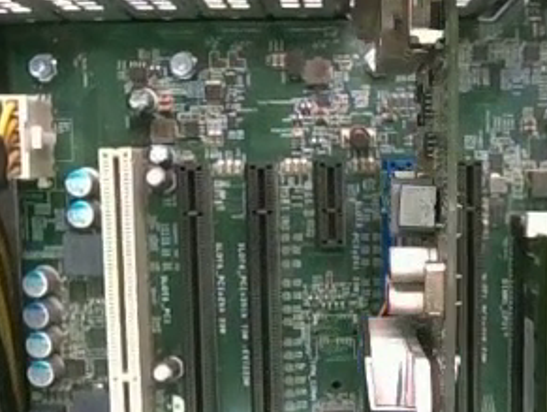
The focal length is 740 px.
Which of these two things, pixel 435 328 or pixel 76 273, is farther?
pixel 76 273

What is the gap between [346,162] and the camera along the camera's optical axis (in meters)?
0.223

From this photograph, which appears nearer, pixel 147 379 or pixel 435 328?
pixel 435 328

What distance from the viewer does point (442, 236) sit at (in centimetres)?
12.9

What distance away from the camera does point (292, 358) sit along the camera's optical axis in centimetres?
22.7

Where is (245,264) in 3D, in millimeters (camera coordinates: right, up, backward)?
(-8, -18, -227)

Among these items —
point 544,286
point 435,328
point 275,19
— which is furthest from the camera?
point 275,19

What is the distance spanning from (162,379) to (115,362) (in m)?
0.014

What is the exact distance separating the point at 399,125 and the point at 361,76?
0.060 feet

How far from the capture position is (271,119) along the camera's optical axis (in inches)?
8.85

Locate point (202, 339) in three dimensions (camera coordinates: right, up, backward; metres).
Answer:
(-0.021, -0.041, -0.227)

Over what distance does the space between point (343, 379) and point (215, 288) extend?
4.8 cm

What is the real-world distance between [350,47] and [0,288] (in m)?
0.123

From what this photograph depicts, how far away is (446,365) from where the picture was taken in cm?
12.2

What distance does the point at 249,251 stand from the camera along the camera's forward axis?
0.742 ft

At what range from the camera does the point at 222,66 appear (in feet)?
0.739

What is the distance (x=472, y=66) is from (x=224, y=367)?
118mm

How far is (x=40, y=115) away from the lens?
218 mm

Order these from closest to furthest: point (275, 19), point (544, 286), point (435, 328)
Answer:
point (435, 328) < point (544, 286) < point (275, 19)

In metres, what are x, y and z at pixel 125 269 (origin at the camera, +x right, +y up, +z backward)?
(-0.042, -0.019, -0.218)

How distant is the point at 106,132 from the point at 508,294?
131 millimetres

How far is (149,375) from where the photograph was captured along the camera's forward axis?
0.741 feet

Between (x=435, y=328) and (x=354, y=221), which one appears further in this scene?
(x=354, y=221)
